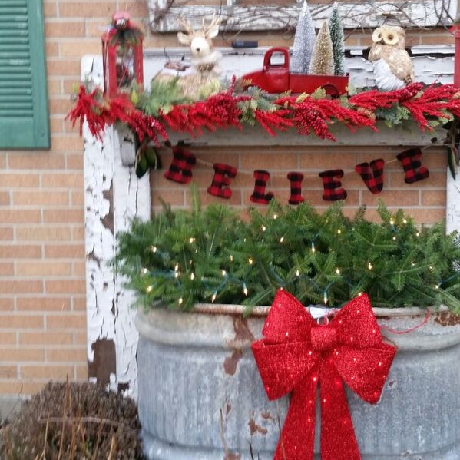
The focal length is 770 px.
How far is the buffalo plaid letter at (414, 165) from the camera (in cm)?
335.4
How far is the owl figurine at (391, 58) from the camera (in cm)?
303.5
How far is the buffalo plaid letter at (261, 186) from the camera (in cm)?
341.2
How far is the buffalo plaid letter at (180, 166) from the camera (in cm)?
341.2
